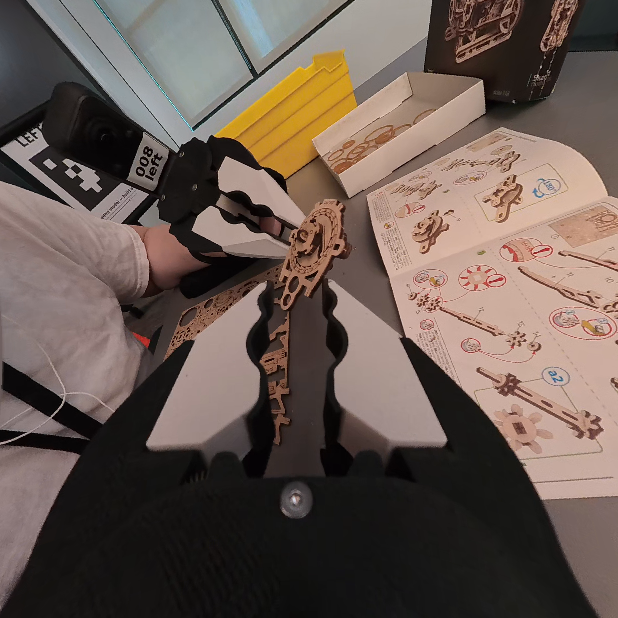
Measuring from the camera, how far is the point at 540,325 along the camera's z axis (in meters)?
0.156

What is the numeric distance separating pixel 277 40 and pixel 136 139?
9.228ft

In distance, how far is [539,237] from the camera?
18.6 cm

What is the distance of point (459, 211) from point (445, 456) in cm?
20.8

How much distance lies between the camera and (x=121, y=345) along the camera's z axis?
32.4 centimetres

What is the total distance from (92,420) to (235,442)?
0.272 m

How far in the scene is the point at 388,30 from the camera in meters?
2.203

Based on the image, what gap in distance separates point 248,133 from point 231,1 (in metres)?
2.559

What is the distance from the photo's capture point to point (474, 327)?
0.173 metres

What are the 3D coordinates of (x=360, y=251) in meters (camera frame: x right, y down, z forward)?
(0.050, -0.057, 0.274)

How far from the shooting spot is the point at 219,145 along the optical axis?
21.8 centimetres

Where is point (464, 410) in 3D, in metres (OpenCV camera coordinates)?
(0.039, 0.026, 0.072)

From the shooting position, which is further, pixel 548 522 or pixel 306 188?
pixel 306 188

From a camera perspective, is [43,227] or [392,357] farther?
[43,227]

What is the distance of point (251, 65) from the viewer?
222.5 cm

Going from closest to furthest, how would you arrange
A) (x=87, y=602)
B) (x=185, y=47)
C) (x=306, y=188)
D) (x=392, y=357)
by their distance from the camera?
(x=87, y=602)
(x=392, y=357)
(x=306, y=188)
(x=185, y=47)

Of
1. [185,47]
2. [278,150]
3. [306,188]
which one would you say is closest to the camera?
[306,188]

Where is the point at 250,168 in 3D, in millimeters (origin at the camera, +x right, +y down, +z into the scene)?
(-43, -101, 198)

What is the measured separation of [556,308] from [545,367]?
1.46 inches

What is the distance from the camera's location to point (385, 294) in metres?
0.226

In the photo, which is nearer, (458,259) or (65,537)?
(65,537)

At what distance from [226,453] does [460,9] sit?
0.469m

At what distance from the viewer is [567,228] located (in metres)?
0.179
